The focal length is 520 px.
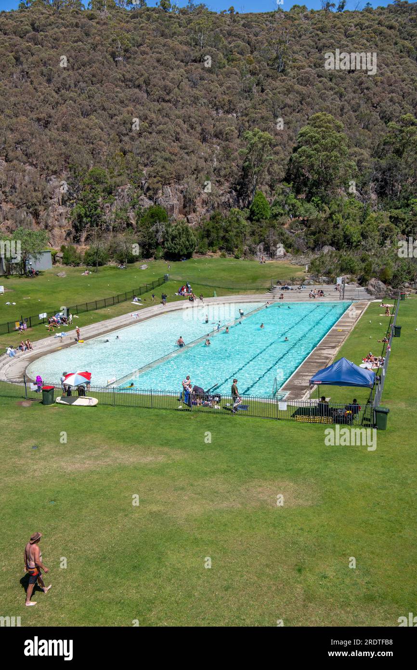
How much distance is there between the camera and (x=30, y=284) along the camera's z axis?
56844 mm

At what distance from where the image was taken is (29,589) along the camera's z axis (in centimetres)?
1093

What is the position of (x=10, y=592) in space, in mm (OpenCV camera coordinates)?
(-4346, 5659, 11383)

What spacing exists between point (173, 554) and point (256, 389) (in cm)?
1887

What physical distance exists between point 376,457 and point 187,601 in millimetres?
9707

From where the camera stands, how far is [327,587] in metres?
11.3

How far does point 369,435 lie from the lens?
66.0 feet

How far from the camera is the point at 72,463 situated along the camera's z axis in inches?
719

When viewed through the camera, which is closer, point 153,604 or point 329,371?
point 153,604

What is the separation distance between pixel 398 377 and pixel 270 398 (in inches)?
306

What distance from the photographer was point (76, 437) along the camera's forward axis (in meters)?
20.9

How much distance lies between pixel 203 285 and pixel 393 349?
3262 cm

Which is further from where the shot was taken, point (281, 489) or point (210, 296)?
point (210, 296)

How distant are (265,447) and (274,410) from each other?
500 cm

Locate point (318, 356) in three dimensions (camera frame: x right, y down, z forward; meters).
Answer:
(7.80, 1.53, 36.84)

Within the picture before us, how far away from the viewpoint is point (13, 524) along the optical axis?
14.1 m

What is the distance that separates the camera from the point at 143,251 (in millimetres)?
76438

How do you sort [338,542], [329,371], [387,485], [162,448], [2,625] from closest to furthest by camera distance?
[2,625] → [338,542] → [387,485] → [162,448] → [329,371]

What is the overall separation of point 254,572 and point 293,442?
8589 millimetres

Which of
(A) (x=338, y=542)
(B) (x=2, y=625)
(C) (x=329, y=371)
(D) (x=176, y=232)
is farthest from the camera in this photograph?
(D) (x=176, y=232)

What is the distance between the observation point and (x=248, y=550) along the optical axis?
41.9 feet

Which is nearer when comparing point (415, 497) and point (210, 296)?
point (415, 497)

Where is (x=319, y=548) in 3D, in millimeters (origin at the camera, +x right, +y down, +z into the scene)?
(2739, 5269, 12773)
